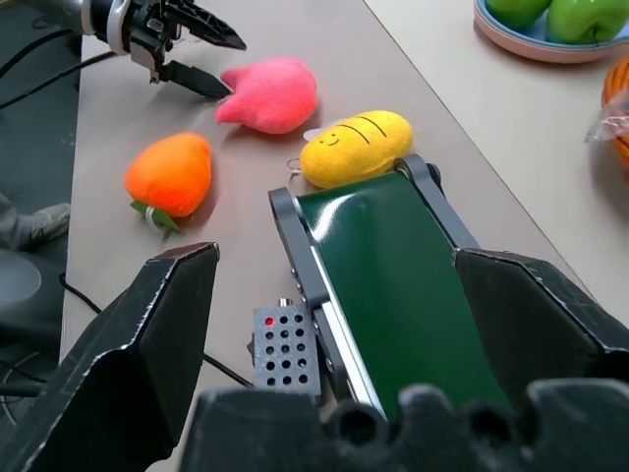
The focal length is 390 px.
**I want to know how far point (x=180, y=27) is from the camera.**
0.409 m.

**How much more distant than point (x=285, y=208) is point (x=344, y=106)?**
0.162 m.

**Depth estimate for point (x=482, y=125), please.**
0.408 m.

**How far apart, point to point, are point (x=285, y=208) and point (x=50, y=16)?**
0.336 m.

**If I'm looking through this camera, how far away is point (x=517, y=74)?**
0.452 m.

